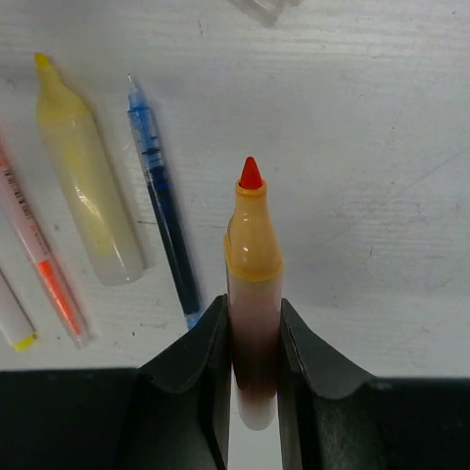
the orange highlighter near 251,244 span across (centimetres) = 1.4
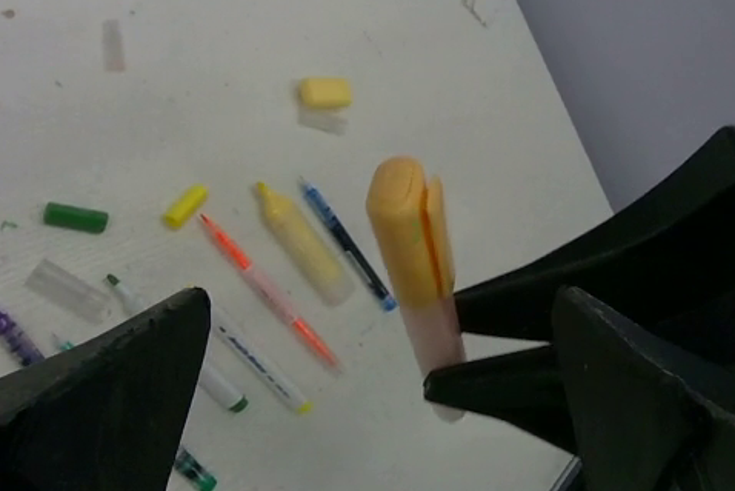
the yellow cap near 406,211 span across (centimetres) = 1.9
